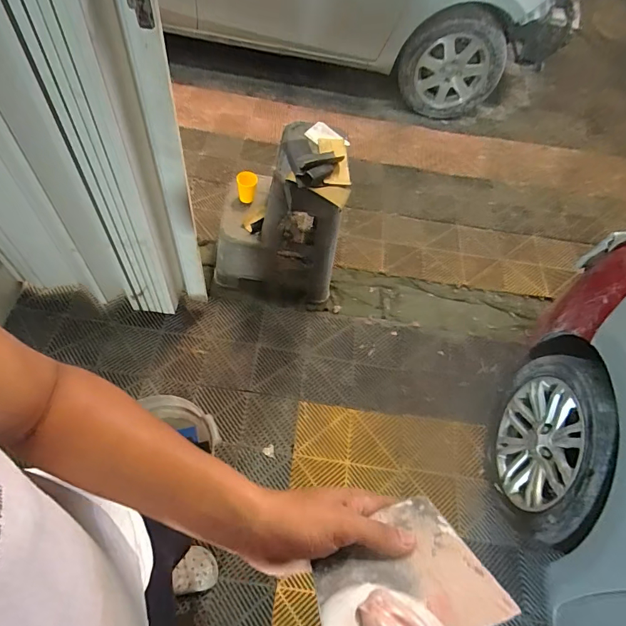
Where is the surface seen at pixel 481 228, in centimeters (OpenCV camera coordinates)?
(89.7, -45.0, 222.0)

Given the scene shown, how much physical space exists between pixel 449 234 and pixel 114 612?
214.6 cm

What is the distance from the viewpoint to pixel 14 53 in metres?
0.733

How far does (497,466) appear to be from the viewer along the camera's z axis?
1.450 meters

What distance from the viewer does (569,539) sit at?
3.441ft

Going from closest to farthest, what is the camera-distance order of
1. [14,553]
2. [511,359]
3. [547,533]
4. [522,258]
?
[14,553] → [547,533] → [511,359] → [522,258]

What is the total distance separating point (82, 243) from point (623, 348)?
1574mm

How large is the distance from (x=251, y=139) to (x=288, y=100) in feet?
1.601

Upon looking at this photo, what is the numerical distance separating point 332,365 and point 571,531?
2.973 feet

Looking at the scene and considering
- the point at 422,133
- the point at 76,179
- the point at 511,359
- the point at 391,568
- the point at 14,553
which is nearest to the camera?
the point at 14,553

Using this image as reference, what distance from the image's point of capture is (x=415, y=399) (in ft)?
5.299

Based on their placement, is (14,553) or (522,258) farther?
(522,258)

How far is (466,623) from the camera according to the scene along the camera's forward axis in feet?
0.971

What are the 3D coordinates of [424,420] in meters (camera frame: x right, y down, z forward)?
(0.418, 0.410, 1.540)

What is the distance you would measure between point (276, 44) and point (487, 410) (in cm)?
235.1

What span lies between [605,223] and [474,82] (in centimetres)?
109.6

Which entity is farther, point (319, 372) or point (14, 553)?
point (319, 372)

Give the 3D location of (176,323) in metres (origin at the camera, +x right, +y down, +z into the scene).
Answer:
(-0.567, 0.044, 1.627)

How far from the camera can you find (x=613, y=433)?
1.033 meters

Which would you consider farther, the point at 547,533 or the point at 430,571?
the point at 547,533

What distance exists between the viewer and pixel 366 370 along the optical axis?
1679mm

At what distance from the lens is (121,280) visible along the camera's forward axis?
55.15 inches

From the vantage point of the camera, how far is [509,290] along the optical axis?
6.508 feet
